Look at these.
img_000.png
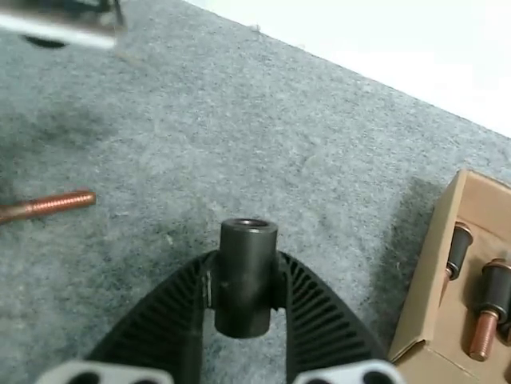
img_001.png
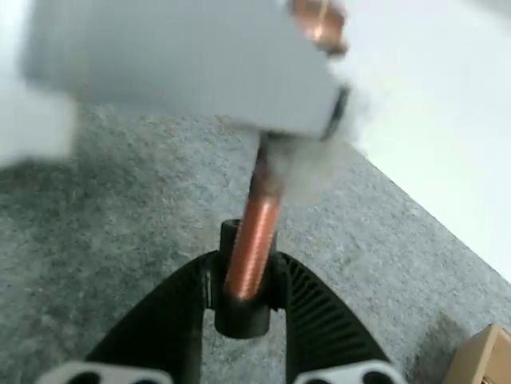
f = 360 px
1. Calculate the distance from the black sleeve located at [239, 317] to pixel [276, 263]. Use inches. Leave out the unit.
0.8
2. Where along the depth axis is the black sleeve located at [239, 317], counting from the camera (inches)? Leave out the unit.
4.6
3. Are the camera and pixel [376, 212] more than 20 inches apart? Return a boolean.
False
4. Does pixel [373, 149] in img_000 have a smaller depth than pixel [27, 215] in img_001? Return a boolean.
False
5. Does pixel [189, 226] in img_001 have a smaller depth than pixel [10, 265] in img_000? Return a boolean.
False
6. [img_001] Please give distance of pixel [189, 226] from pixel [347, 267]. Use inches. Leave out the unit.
5.4
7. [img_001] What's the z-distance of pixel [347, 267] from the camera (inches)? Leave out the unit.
11.8
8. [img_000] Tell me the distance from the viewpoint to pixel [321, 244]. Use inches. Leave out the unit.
9.3
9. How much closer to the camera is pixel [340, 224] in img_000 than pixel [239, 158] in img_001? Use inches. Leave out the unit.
3.5
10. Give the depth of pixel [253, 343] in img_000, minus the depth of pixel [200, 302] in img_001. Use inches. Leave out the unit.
3.3
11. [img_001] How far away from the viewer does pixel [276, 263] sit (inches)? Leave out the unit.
4.9
